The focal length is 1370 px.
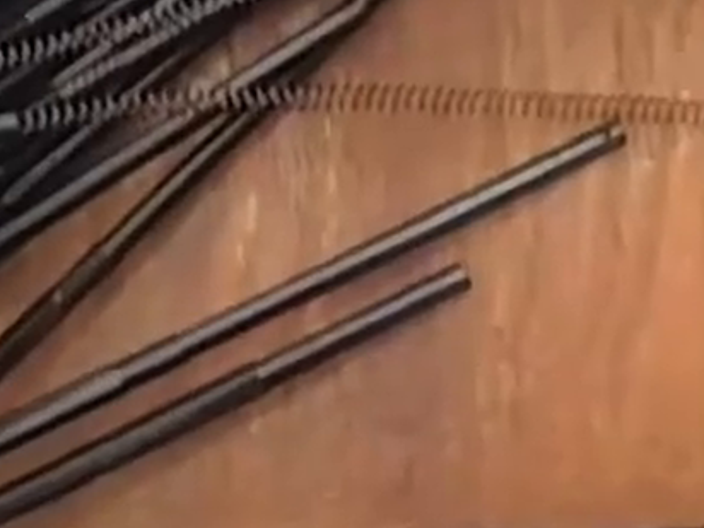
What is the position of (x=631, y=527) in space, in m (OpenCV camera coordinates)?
(0.087, 0.082, 0.433)

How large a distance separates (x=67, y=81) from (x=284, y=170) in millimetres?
75

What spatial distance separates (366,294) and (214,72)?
0.087 metres

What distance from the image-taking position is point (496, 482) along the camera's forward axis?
436mm

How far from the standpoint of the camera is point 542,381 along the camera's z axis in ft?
1.434

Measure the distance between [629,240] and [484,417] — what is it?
7.2cm

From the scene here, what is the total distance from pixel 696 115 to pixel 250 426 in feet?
0.563

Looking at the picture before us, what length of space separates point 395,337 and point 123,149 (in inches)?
4.23

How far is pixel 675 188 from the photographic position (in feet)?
1.425

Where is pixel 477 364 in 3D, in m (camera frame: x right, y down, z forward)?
(0.040, 0.032, 0.439)

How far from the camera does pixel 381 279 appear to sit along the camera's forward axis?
44.1 centimetres

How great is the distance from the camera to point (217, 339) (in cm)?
44.6

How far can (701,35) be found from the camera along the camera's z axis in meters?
0.432

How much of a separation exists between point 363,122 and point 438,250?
0.156ft

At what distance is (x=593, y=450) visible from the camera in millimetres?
434

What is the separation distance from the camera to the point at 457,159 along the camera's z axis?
1.434 feet

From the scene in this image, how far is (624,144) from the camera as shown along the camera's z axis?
0.435 meters

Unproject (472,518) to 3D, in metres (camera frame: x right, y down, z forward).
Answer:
(0.038, 0.081, 0.435)
